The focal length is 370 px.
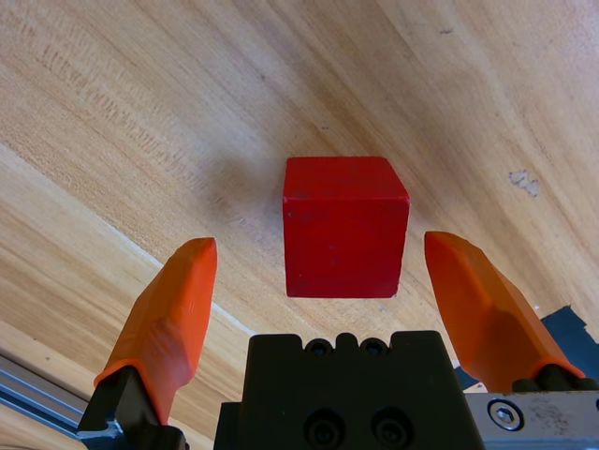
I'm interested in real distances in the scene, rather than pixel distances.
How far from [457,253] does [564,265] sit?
3.86 inches

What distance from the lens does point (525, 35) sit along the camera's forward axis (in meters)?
0.128

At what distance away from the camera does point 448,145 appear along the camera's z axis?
0.481 ft

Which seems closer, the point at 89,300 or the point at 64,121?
the point at 64,121

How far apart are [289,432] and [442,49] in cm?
13.1

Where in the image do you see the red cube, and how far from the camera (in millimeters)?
(345, 226), 117 millimeters

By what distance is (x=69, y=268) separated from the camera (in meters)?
0.176

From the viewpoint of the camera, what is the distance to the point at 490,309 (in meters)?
0.095

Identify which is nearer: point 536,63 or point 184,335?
point 184,335

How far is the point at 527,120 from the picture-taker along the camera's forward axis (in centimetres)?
14.2

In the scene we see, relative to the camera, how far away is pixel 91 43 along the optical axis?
130mm

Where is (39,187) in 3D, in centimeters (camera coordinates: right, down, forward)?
(-11.1, -1.7, 15.6)

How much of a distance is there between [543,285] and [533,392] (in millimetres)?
125

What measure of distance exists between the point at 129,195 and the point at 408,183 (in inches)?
4.69

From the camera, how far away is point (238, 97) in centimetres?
13.8

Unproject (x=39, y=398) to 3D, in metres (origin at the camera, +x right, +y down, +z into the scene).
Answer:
(-0.147, 0.097, 0.206)

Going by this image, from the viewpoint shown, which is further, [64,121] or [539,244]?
[539,244]

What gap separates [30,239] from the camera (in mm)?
169
